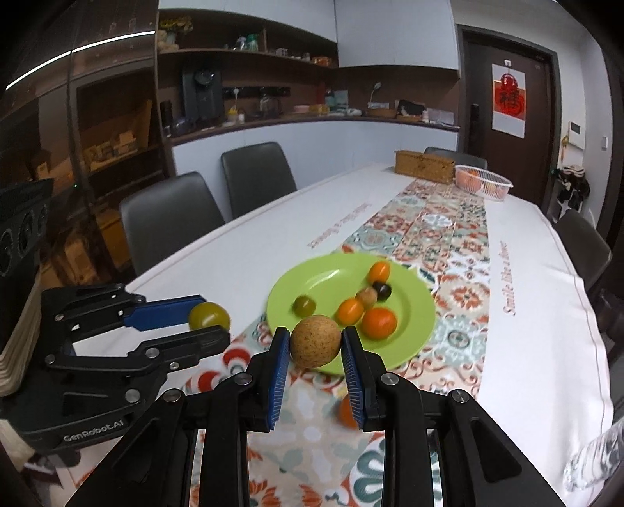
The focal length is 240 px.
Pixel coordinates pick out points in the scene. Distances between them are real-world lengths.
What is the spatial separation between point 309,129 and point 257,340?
58.76 inches

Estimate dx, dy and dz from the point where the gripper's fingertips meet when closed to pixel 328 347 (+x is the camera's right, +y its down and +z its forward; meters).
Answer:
(0.005, 0.000, -0.023)

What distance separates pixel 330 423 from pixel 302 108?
1939 millimetres

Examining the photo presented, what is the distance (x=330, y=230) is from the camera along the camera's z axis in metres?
0.52

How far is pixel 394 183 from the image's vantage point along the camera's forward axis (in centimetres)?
81.2

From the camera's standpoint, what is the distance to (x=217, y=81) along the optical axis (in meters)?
1.05

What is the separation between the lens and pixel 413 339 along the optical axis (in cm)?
25.0

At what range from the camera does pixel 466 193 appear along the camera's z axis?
75.8 cm

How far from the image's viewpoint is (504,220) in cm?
56.4

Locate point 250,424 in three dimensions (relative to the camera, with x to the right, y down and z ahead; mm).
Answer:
(-21, 49, 63)

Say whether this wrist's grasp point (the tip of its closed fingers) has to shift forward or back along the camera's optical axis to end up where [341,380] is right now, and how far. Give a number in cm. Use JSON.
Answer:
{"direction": "forward", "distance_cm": 10.5}

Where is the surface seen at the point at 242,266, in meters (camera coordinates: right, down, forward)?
(-0.131, -0.003, 0.419)

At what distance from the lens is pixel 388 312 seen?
0.26 m

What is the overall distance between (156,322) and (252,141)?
1.19 m

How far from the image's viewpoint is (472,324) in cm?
27.5

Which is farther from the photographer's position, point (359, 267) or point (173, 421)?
point (359, 267)

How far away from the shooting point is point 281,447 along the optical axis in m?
0.17

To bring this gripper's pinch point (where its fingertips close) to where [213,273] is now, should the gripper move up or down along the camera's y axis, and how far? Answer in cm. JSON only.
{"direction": "up", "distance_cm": 2.8}

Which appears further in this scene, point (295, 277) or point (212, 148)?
point (212, 148)

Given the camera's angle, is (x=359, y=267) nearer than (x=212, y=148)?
Yes

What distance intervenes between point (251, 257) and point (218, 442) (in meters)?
0.41

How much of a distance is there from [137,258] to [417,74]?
2351 millimetres

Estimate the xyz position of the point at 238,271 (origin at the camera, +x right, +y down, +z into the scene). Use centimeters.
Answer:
(-13.6, 0.5, 40.7)

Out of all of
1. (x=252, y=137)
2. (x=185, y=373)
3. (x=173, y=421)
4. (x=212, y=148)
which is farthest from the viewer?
(x=252, y=137)

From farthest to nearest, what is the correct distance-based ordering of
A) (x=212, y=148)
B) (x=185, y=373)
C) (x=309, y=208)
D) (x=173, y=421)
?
(x=212, y=148)
(x=309, y=208)
(x=185, y=373)
(x=173, y=421)

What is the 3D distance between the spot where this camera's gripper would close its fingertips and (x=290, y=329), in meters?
0.16

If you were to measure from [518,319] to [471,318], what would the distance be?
96mm
